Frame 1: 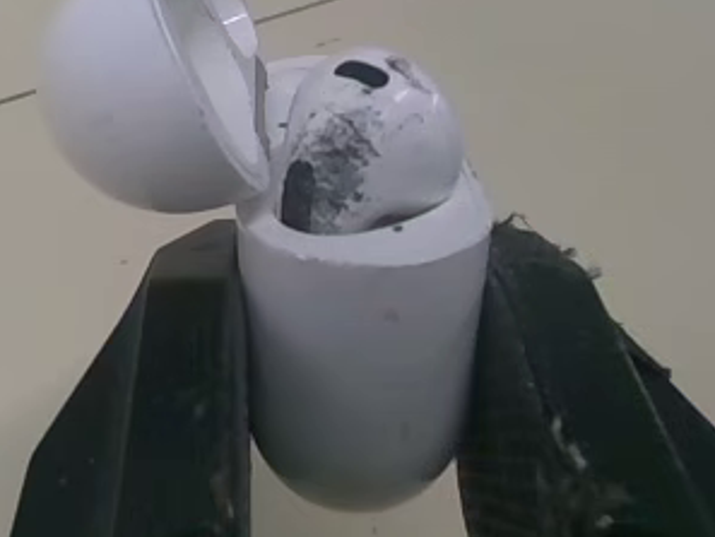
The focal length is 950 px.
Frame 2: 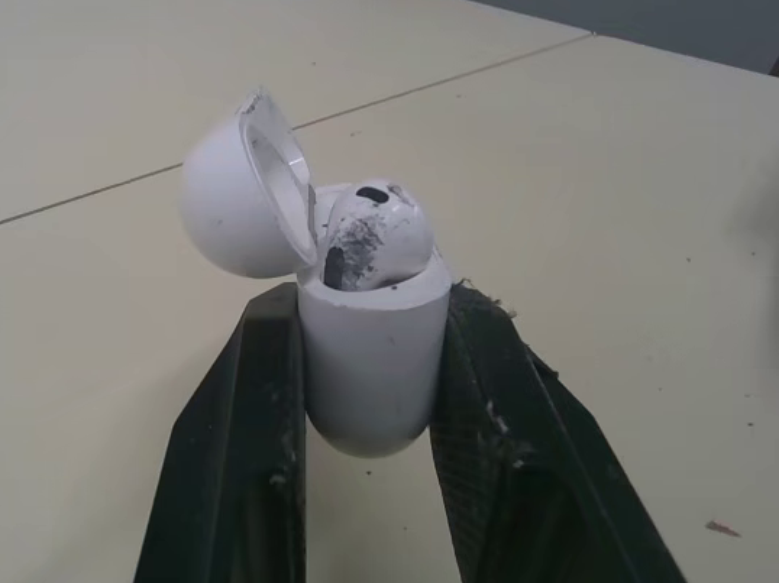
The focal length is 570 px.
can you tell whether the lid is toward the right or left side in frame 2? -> left
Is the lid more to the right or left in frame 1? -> left
